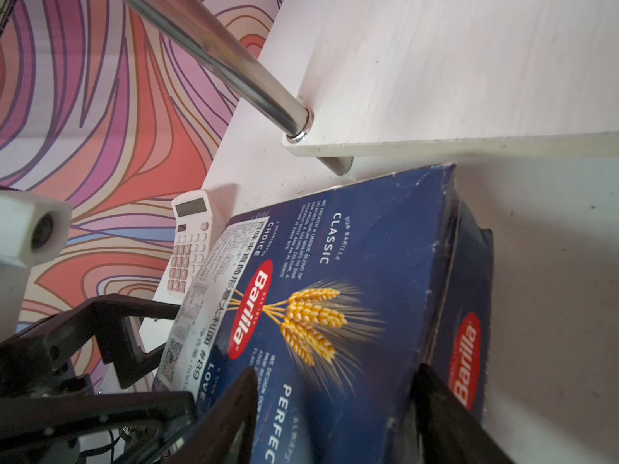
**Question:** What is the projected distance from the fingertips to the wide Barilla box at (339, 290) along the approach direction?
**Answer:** 3.2 cm

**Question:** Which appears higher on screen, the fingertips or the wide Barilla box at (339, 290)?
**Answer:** the wide Barilla box at (339, 290)

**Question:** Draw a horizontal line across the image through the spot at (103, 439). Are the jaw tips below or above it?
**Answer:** above

